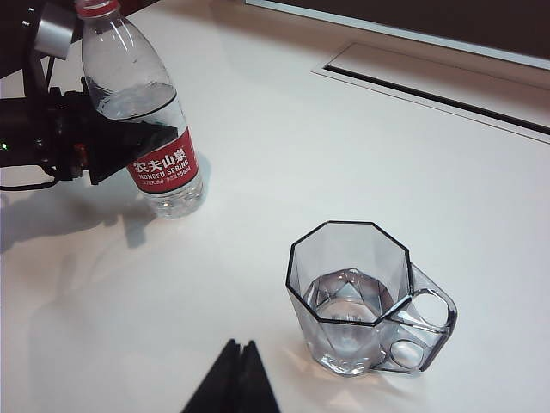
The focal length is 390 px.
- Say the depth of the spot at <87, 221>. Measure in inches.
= 17.9
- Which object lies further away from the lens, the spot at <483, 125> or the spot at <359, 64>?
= spot at <359, 64>
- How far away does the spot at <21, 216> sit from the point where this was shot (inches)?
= 18.6
